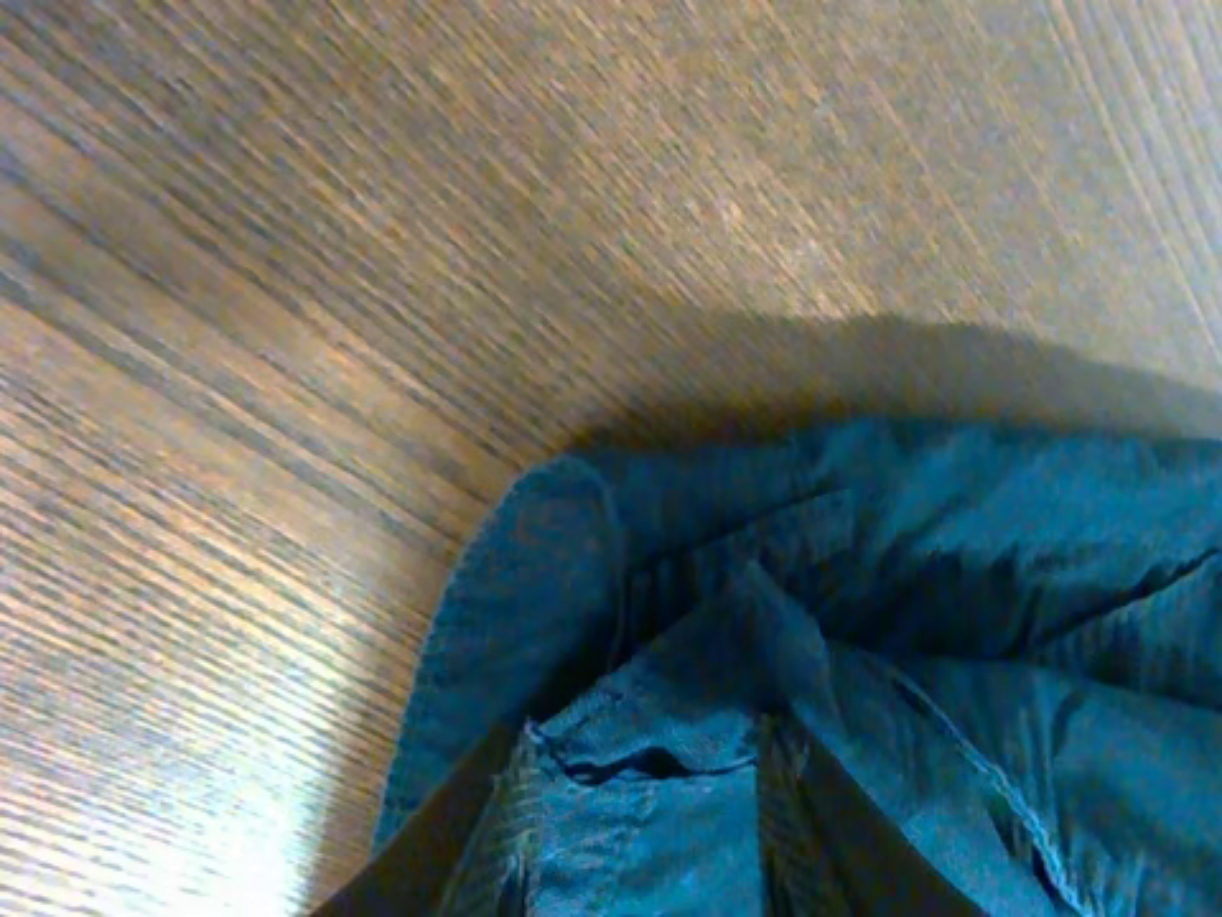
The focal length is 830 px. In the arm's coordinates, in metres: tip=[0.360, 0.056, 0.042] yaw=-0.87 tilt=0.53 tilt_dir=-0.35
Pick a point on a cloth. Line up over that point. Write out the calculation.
Cloth: at (1106, 638)
Spot straight below the gripper: (511, 606)
Gap right in the picture ~ 0.166 m
Gap up in the picture ~ -0.038 m
Picture right, in the arm's axes = (cos(yaw), sin(yaw)) = (cos(-0.87), sin(-0.87)) = (0.645, -0.764)
Picture up, in the arm's axes = (-sin(yaw), cos(yaw)) = (0.764, 0.645)
Move = gap right * picture right + gap up * picture up = 0.166 * (0.645, -0.764) + (-0.038) * (0.764, 0.645) = (0.078, -0.151) m
Target = tip + move = (0.360, 0.056) + (0.078, -0.151) = (0.438, -0.095) m
Length of the move = sqrt(0.078**2 + (-0.151)**2) = 0.170 m
Lined up to begin with (within 0.02 m)? 0.170 >= 0.02, so no
